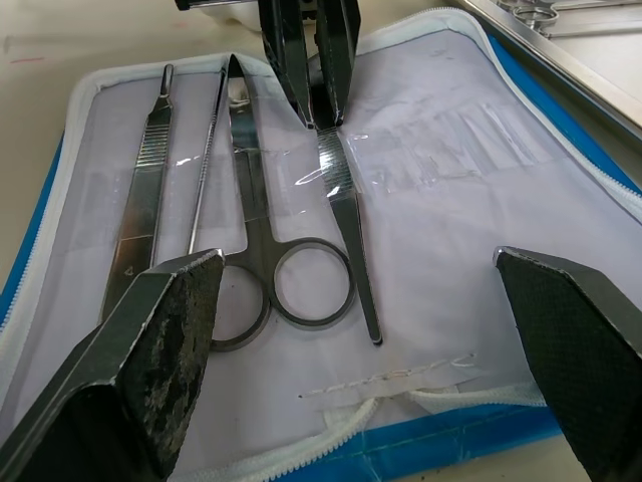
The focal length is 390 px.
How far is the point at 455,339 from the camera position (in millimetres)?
95

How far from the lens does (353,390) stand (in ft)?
0.293

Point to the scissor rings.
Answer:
(311, 281)

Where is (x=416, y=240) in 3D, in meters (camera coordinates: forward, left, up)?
(0.114, -0.028, -0.001)

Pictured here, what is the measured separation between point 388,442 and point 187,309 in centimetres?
5.0

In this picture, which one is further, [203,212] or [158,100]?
[158,100]

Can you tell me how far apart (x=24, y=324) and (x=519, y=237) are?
0.142 m

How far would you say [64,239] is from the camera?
0.126m

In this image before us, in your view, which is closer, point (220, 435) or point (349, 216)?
point (220, 435)

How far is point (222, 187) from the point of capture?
0.135 m

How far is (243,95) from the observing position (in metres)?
0.162

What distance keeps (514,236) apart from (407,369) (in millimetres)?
51

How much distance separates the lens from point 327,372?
9.3 centimetres

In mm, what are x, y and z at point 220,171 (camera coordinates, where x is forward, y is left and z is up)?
(141, 36, 23)

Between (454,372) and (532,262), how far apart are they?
0.099ft

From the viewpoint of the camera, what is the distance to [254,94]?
0.166 metres

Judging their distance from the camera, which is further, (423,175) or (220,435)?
(423,175)

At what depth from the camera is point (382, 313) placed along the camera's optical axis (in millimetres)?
101
